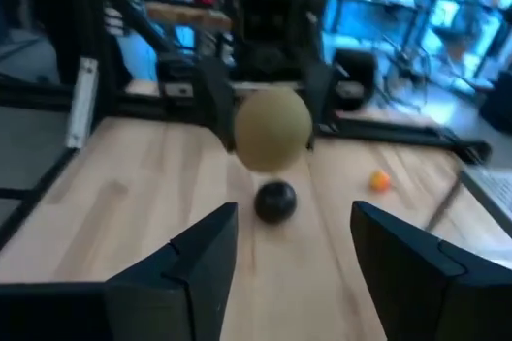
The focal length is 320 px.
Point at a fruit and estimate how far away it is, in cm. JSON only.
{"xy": [272, 128], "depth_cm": 18.8}
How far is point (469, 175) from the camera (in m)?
0.345
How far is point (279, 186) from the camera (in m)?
0.422
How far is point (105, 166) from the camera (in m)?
0.474
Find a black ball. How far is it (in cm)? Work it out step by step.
Pixel: (275, 201)
Endpoints: (275, 180), (275, 223)
Span in the image = 223 - 180 = 43 px
Physical span ~ 5.6 cm
Depth = focal length * physical span / span in the image = 320 * 5.6 / 43 = 41.7 cm
